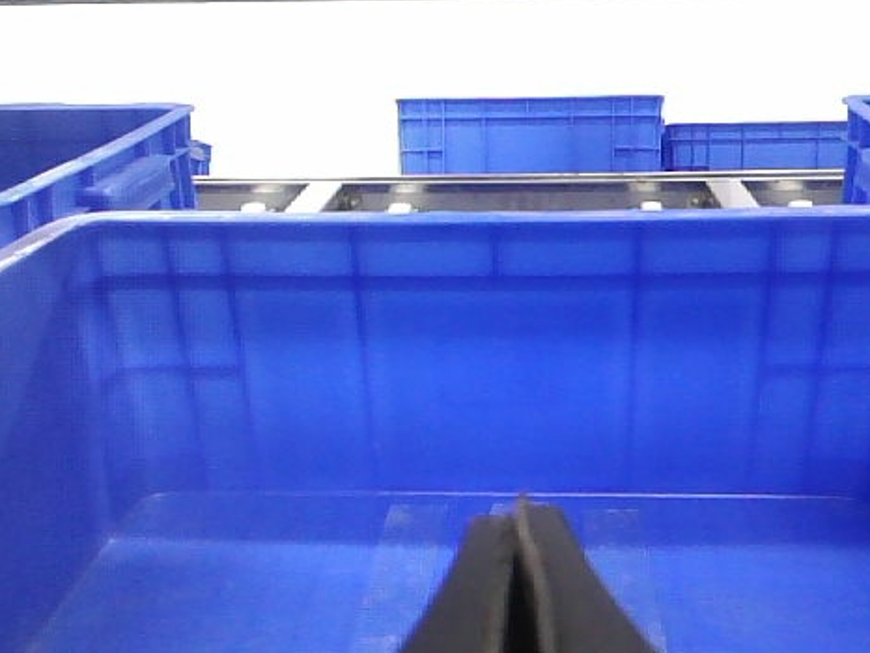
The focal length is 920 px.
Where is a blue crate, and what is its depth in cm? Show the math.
Pixel: (581, 135)
Edges: (400, 137), (660, 133)
Size in pixels = sqrt((660 - 400)^2 + (137 - 133)^2) = 260 px
Real size: about 42.0 cm
Depth = focal length * real size / size in pixels = 920 * 42.0 / 260 = 148.6 cm
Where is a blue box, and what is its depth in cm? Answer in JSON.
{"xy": [211, 439], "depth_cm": 50.0}
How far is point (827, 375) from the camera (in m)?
0.471
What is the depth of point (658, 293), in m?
0.456
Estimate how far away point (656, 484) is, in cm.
50.0
